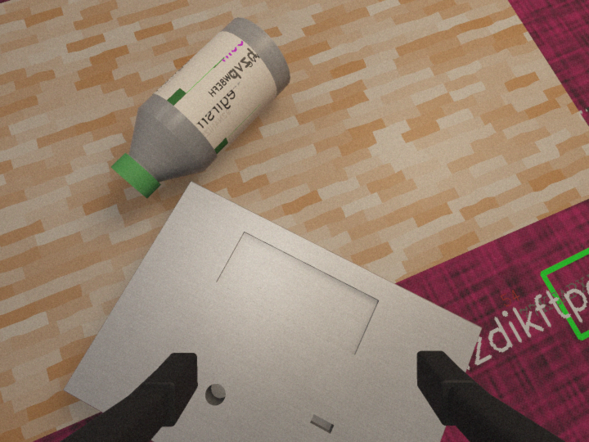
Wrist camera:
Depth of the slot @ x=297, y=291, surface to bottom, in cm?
0.3
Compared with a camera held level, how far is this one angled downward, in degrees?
76
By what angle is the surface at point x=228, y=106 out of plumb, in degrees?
43
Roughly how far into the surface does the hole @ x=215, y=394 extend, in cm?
1.9
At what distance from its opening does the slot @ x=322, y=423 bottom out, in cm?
0.7
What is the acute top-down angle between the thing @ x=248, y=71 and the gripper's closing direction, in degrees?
49
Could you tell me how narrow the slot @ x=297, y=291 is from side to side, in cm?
3.6
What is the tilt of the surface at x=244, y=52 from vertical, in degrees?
77
